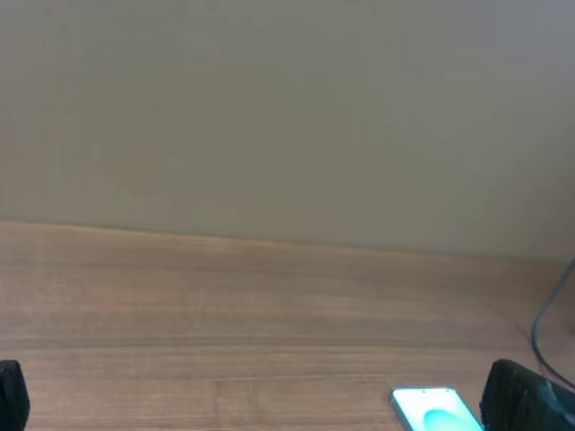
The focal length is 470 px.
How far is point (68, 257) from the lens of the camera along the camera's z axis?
0.551 metres

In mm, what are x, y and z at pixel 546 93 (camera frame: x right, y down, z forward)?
(377, -178, 707)

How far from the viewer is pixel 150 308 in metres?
0.495

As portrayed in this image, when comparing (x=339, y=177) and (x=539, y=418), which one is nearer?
(x=539, y=418)

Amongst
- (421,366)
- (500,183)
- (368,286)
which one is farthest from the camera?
(500,183)

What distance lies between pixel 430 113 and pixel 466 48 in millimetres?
96

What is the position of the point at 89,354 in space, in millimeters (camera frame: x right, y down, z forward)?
(-180, 126, 414)

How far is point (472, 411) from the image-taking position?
0.452m

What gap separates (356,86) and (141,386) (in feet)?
1.498

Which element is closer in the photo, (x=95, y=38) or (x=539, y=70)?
(x=95, y=38)

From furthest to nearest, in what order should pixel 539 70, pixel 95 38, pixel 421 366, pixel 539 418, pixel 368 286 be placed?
pixel 539 70
pixel 368 286
pixel 95 38
pixel 421 366
pixel 539 418

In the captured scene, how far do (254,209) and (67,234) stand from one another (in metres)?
0.257

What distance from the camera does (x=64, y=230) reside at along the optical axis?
610 millimetres

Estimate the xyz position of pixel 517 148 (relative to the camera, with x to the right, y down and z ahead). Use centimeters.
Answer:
(35.1, -10.2, 74.0)

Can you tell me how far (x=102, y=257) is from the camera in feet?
1.857

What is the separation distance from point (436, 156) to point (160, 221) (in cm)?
41.5

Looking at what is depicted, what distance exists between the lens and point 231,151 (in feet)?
2.093

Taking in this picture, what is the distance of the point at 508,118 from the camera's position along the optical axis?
2.335 ft

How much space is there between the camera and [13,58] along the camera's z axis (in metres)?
0.529

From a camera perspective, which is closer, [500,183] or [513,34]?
[513,34]

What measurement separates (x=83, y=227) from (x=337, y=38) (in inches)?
16.47

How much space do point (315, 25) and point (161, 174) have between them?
0.908 feet

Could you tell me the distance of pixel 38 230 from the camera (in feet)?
1.959
